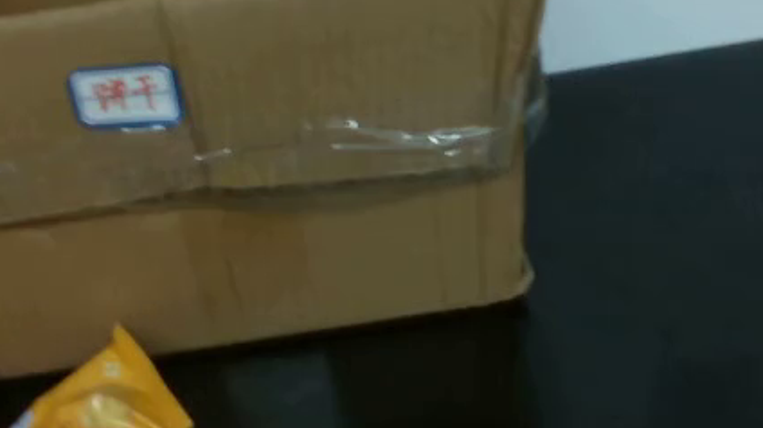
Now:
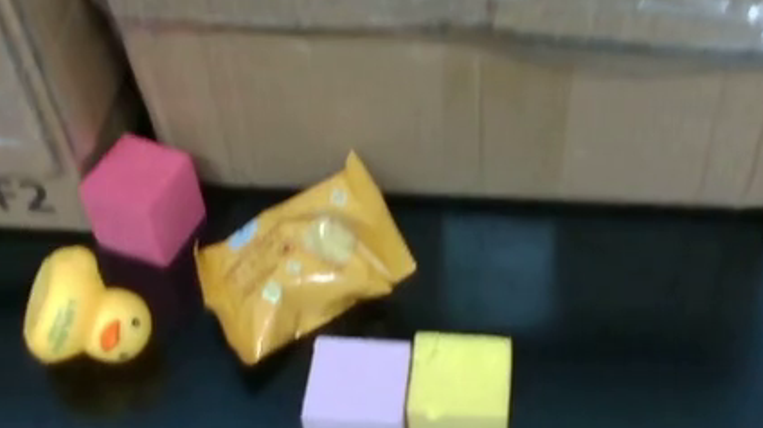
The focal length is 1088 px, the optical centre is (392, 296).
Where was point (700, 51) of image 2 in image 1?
[403, 177]
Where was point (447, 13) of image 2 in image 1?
[168, 185]
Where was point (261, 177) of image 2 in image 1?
[35, 364]
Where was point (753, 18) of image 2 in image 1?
[435, 143]
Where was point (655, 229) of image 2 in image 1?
[415, 338]
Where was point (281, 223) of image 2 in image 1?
[56, 407]
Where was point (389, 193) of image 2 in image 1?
[162, 355]
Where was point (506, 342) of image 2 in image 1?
out of view
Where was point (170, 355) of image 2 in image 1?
out of view
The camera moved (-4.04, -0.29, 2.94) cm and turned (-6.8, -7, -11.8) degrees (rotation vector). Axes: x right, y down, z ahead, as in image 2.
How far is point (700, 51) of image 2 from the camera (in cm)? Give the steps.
In image 1: (403, 177)
Lens distortion: small
With the camera's turn undone = (403, 177) rotated by (6.8, 7, 11.8) degrees = (576, 62)
Shift in x = 576 − 700 = -124 px
Pixels from centre = 576 − 392 = 184 px
Depth = (focal length × move right − pixels from centre × move ahead) ÷ shift = (1088 × (-4.04) − 184 × 2.94) ÷ (-124) = (-4395.52 − 540.96) ÷ (-124) = -4936.48 ÷ (-124) = 39.8 cm
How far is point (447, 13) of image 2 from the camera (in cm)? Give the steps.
In image 1: (168, 185)
Lens distortion: small
With the camera's turn undone = (168, 185) rotated by (6.8, 7, 11.8) degrees = (340, 25)
Shift in x = 340 − 447 = -107 px
Pixels from centre = 340 − 392 = -52 px
Depth = (focal length × move right − pixels from centre × move ahead) ÷ shift = (1088 × (-4.04) − (-52) × 2.94) ÷ (-107) = (-4395.52 − (-152.88)) ÷ (-107) = -4242.64 ÷ (-107) = 39.7 cm
